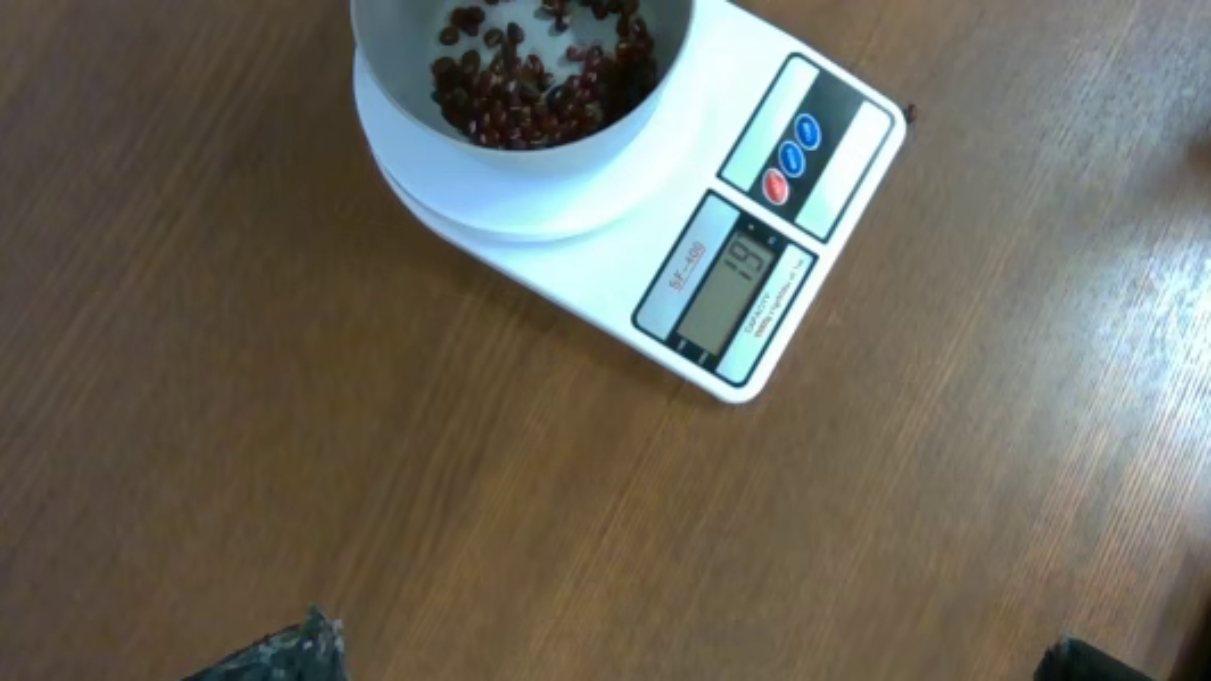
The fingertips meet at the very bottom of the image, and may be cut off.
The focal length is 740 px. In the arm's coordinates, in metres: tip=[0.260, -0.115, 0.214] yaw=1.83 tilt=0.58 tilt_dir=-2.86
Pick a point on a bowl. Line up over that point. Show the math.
Bowl: pixel (383, 44)
Where the gripper would land: (705, 556)
Gap right in the picture ≈ -0.116 m
Gap up in the picture ≈ 0.186 m
Picture right, in the arm's axes = (cos(yaw), sin(yaw)) = (cos(1.83), sin(1.83)) = (-0.256, 0.967)
Picture up, in the arm's axes = (-sin(yaw), cos(yaw)) = (-0.967, -0.256)
Move = gap right × picture right + gap up × picture up = -0.116 × (-0.256, 0.967) + 0.186 × (-0.967, -0.256) = (-0.150, -0.160) m
Target = tip + move = (0.260, -0.115) + (-0.150, -0.160) = (0.110, -0.275) m
Length of the move = √((-0.150)² + (-0.160)²) = 0.219 m
Lined up already (within 0.02 m)? 0.219 ≥ 0.02, so no
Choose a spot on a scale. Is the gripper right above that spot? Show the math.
Scale: pixel (681, 240)
Where the gripper would land: (705, 556)
Gap right in the picture ≈ -0.010 m
Gap up in the picture ≈ 0.133 m
Picture right, in the arm's axes = (cos(yaw), sin(yaw)) = (cos(1.83), sin(1.83)) = (-0.256, 0.967)
Picture up, in the arm's axes = (-sin(yaw), cos(yaw)) = (-0.967, -0.256)
Move = gap right × picture right + gap up × picture up = -0.010 × (-0.256, 0.967) + 0.133 × (-0.967, -0.256) = (-0.126, -0.044) m
Target = tip + move = (0.260, -0.115) + (-0.126, -0.044) = (0.134, -0.159) m
Length of the move = √((-0.126)² + (-0.044)²) = 0.133 m
Lined up (within 0.02 m)? 0.133 ≥ 0.02, so no
